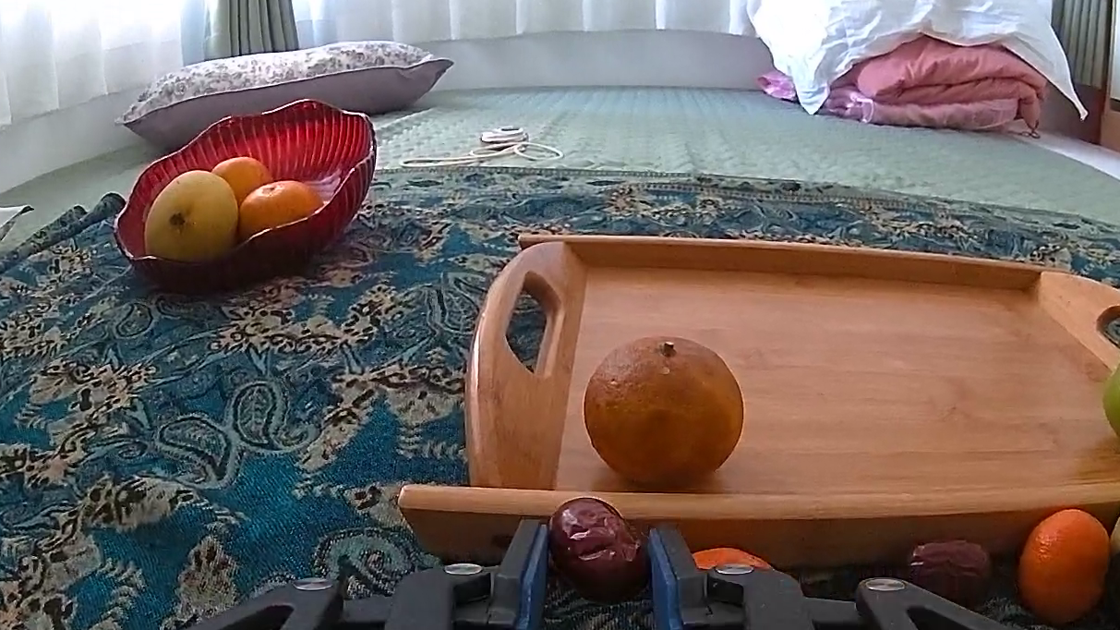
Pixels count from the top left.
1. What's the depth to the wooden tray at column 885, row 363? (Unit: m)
0.31 metres
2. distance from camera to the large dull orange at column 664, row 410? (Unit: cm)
21 centimetres
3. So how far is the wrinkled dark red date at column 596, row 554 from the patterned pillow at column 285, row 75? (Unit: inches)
53 inches
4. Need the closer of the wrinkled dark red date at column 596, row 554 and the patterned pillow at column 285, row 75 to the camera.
The wrinkled dark red date
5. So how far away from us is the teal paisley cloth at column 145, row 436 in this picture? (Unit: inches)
11 inches
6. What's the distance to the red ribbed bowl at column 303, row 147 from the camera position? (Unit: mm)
555 millimetres
